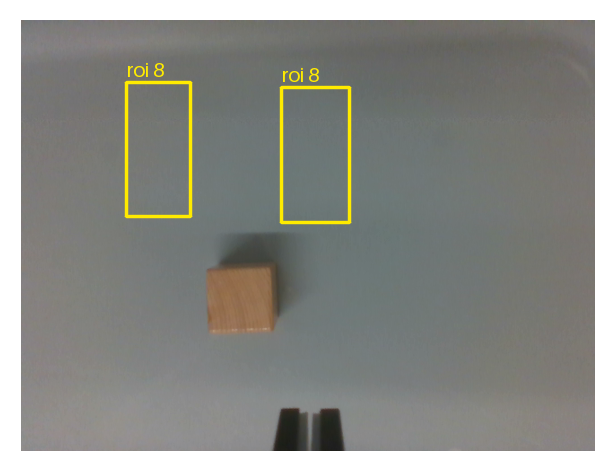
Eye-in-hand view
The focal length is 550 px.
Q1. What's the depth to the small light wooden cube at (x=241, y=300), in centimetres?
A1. 36.6 centimeters.

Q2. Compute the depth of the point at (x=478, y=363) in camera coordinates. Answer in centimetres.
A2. 40.9 centimeters.

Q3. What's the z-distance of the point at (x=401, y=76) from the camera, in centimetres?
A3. 39.8 centimeters.

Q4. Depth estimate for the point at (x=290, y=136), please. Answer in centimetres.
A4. 40.1 centimeters.

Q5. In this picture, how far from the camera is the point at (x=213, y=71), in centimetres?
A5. 39.9 centimeters.

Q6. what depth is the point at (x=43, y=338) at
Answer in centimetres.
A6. 41.1 centimeters.

